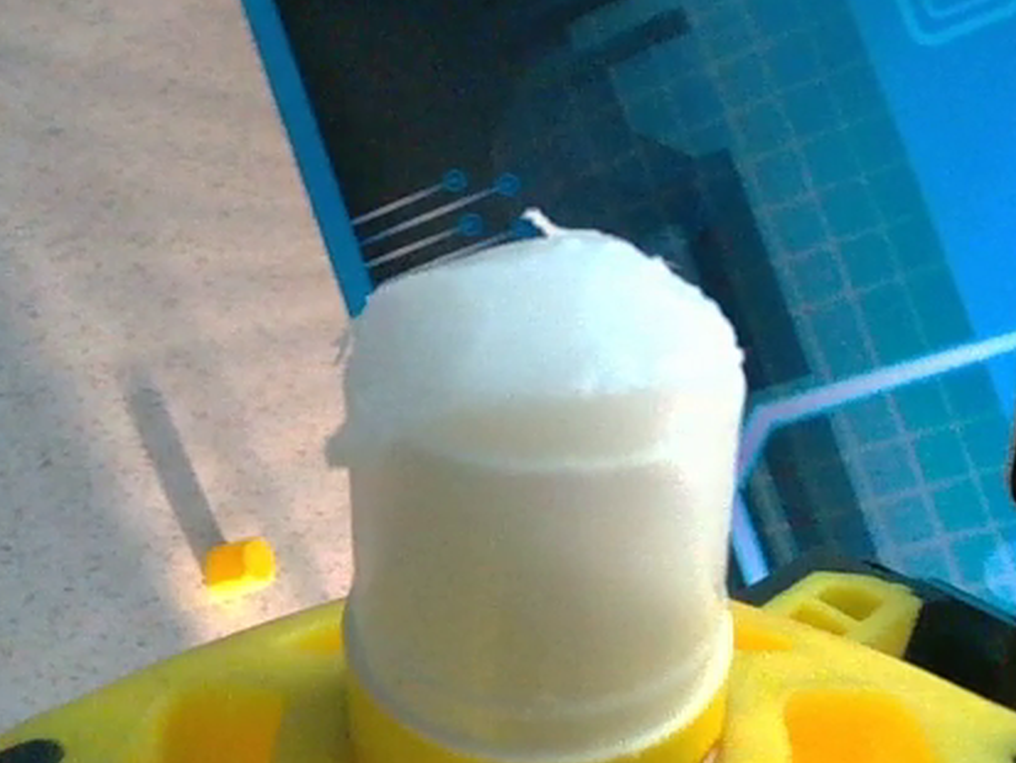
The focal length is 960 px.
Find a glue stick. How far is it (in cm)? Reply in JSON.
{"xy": [535, 441], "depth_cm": 4.7}
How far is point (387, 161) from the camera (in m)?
0.781
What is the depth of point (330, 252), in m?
0.757
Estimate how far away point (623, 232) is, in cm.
72.4
